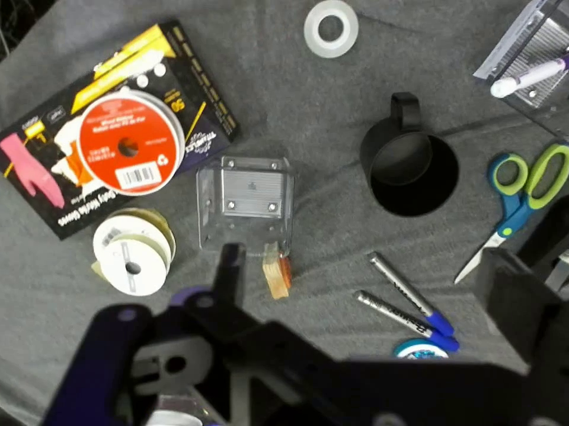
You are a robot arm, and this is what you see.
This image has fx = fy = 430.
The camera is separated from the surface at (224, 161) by 52.1 centimeters.
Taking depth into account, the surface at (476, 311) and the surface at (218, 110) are 43.7 centimeters apart.
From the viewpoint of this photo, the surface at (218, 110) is 46.3 centimeters away.
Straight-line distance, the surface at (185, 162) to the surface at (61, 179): 14.1 centimeters.
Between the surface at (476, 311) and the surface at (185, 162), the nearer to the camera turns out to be the surface at (185, 162).
